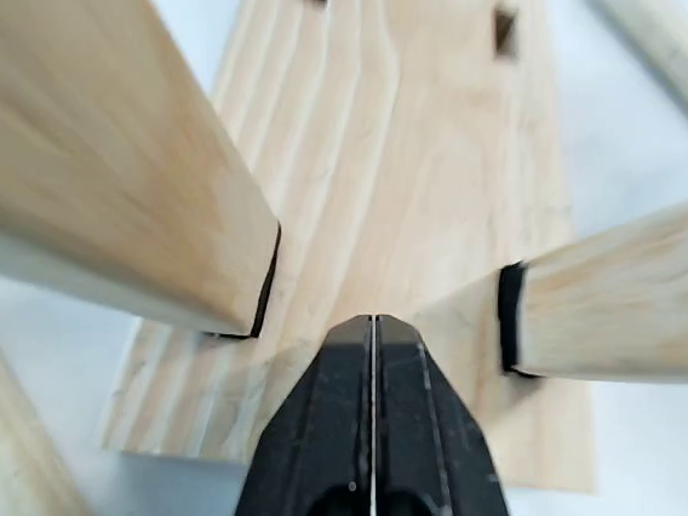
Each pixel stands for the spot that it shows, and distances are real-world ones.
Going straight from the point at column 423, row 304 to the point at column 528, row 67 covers 12.5cm.
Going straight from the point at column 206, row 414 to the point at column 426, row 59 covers 15.9cm.
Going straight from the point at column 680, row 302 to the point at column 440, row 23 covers 15.5cm.
